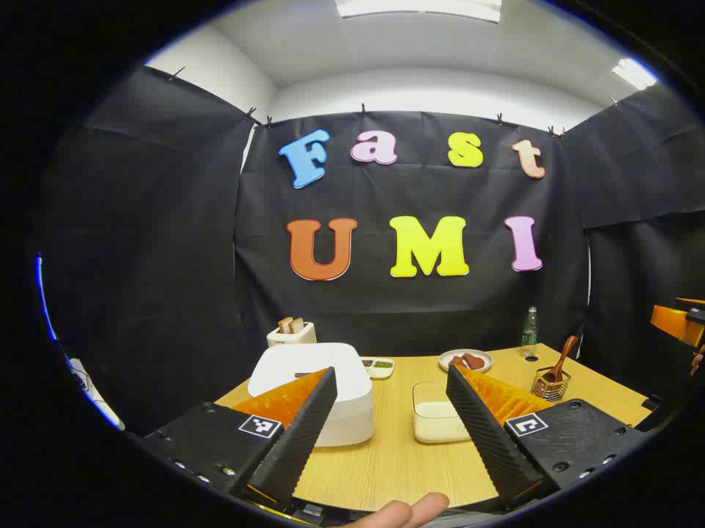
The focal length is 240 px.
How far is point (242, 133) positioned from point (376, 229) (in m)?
0.98

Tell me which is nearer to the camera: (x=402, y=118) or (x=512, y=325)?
(x=512, y=325)

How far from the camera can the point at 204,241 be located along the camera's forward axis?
85.8cm

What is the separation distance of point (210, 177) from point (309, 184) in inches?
19.54

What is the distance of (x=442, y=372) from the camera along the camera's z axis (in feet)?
2.15

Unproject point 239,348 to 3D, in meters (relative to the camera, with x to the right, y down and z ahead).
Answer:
(-0.552, 0.435, 0.949)

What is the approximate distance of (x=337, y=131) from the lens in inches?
41.37

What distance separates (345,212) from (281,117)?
934mm

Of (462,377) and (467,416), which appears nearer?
(467,416)

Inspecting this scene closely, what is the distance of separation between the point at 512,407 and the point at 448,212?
987 mm

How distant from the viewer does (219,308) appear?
0.90m

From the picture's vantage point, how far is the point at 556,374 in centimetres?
33.8

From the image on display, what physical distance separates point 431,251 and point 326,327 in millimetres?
578

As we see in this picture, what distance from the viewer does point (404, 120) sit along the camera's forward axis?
0.99 m

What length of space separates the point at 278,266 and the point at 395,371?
69.1 centimetres

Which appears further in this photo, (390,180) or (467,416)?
(390,180)

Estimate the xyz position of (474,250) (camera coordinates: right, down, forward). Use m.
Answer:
(0.505, -0.069, 0.882)

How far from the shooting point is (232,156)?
97.2 centimetres

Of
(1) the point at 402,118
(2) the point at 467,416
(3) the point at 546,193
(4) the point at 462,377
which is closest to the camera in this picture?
(2) the point at 467,416

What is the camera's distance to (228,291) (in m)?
0.96

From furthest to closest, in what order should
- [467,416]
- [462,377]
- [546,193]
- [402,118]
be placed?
[402,118] > [546,193] > [462,377] > [467,416]

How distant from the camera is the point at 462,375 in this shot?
0.11 meters

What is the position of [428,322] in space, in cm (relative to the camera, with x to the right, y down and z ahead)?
(30.8, 27.7, 91.2)
